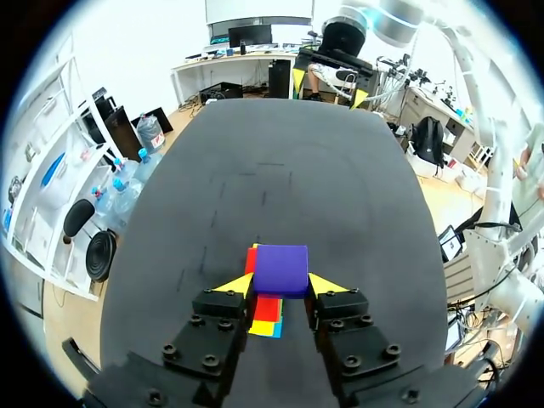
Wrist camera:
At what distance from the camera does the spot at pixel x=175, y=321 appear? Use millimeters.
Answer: 198 millimeters.
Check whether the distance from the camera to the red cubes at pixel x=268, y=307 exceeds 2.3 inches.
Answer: Yes.
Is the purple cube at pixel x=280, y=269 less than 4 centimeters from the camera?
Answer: No.
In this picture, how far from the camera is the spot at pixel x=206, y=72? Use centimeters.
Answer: 225.3 centimeters.
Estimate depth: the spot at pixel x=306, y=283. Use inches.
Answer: 3.7 inches.
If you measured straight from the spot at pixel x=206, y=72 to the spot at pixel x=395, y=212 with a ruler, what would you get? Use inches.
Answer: 134.5 inches.
